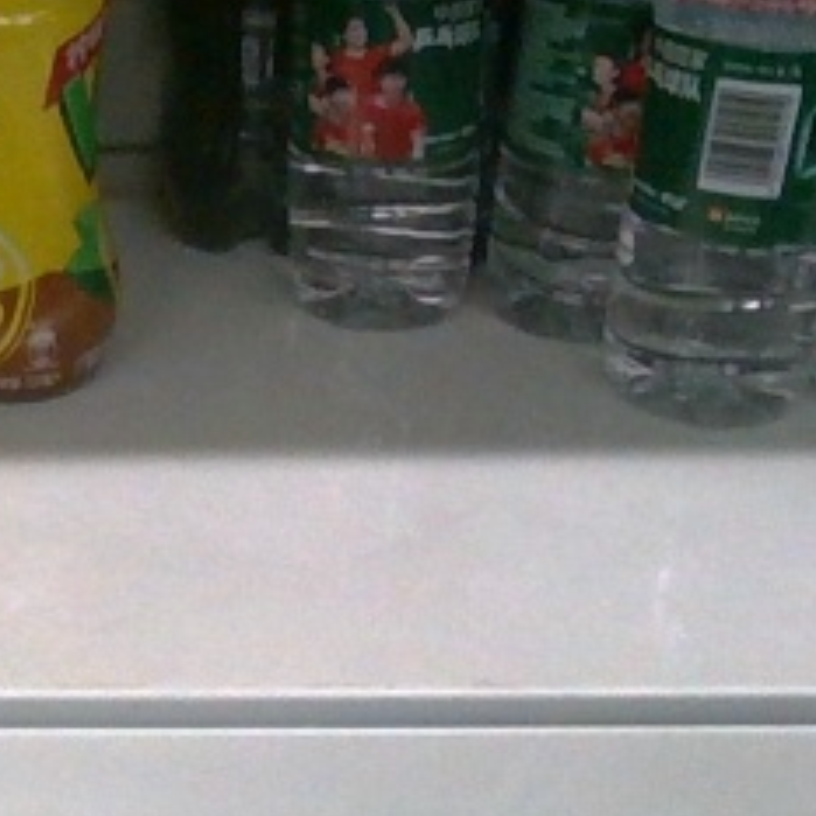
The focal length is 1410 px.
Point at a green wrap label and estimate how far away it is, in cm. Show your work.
Position in the image: (758, 131)
Opposite edges: (745, 247), (767, 52)
Apparent size = √((767 - 745)² + (247 - 52)²) = 196 px
Actual size ≈ 5.4 cm
Depth = focal length × actual size / apparent size = 1410 × 5.4 / 196 = 38.8 cm
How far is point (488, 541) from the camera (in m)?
0.380
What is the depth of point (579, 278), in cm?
47.1
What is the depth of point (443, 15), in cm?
43.6
